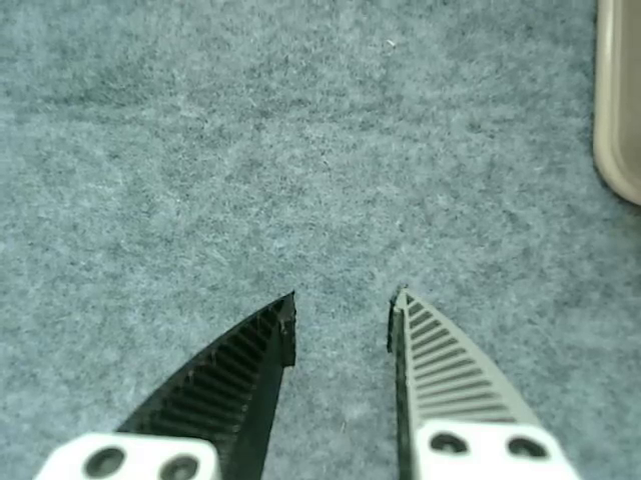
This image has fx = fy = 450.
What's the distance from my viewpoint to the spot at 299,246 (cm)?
It's about 13.6 cm away.
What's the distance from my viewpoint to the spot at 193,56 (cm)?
It's about 14.0 cm away.
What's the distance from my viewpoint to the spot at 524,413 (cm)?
It's about 8.1 cm away.
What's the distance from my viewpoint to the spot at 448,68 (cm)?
It's about 13.4 cm away.
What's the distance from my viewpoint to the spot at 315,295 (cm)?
It's about 13.5 cm away.
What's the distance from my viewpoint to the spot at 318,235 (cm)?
It's about 13.6 cm away.
